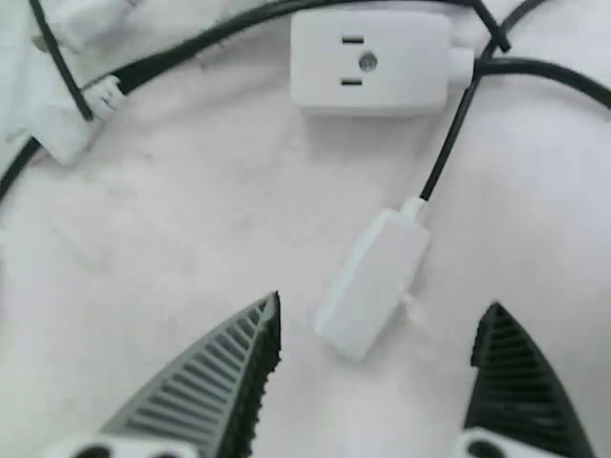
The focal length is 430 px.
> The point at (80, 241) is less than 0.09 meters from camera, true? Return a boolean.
false
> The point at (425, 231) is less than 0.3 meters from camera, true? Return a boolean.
true
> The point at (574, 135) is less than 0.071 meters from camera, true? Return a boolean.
false
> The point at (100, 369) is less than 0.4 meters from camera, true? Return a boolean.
true
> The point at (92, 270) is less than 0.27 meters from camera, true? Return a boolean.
true
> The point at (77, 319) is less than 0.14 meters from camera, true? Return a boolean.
false
